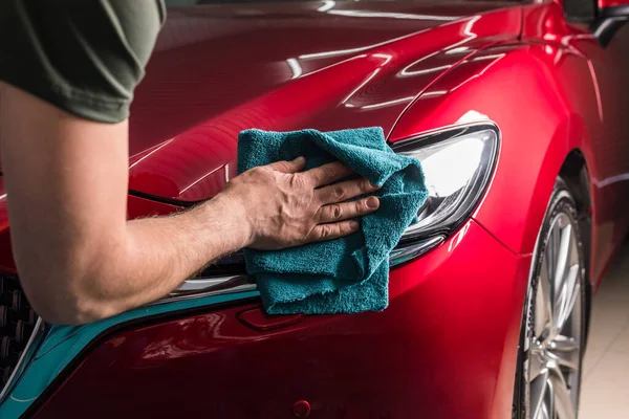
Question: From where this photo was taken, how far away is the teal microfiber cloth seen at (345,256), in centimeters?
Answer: 169

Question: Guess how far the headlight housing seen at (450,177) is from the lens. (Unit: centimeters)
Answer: 178

